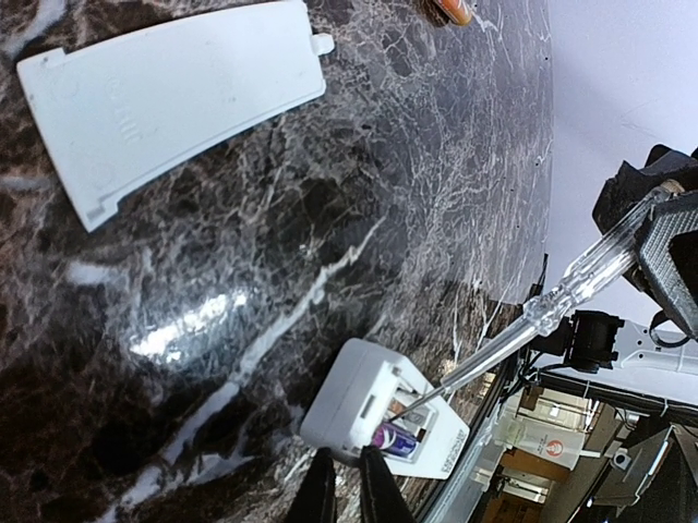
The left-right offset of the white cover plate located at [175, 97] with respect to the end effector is 30 millimetres to the left.
